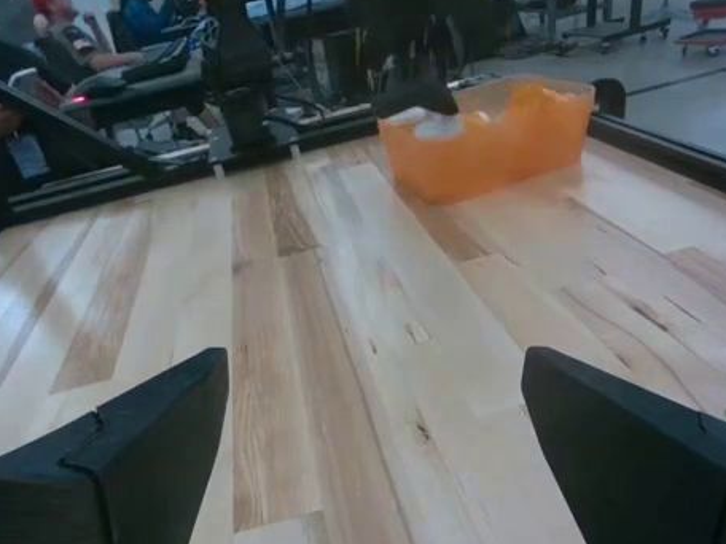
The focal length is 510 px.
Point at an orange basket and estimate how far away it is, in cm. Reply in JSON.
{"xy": [519, 139], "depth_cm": 48.2}
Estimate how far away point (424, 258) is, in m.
0.42
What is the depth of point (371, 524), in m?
0.23
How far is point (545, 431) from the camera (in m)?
0.10
